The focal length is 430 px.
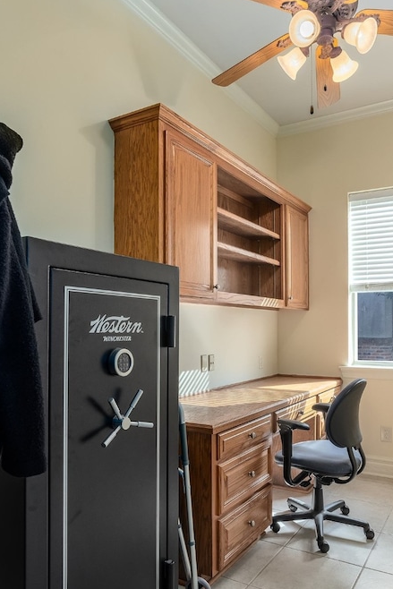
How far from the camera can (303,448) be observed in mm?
2669

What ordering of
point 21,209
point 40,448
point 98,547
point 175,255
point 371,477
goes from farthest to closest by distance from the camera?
point 371,477 > point 175,255 > point 21,209 > point 98,547 > point 40,448

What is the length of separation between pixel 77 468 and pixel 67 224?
123 cm

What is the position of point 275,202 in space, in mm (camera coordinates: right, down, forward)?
(678, -771, 3739)

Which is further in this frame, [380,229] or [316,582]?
[380,229]

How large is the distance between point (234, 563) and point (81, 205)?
2.06 m

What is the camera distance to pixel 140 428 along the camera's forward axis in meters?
1.60

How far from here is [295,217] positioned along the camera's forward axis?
393 centimetres

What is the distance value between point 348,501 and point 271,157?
315cm

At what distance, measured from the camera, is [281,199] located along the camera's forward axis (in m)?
3.66

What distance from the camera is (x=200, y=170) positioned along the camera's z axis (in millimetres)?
2647

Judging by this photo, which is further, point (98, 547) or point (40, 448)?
point (98, 547)

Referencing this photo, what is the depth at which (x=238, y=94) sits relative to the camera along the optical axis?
3675 mm

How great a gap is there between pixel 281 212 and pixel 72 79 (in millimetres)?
1992

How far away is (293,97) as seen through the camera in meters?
3.75

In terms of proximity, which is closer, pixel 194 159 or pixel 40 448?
pixel 40 448

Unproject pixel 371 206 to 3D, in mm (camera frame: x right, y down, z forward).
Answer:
(1577, -786, 3889)

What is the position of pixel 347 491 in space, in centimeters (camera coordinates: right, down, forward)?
(120, 157, 324)

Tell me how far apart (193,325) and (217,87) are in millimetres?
1856

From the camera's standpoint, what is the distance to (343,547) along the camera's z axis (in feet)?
7.79

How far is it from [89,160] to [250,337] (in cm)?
206

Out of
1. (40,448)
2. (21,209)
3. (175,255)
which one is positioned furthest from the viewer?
(175,255)

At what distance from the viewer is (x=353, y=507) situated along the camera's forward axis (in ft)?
9.56
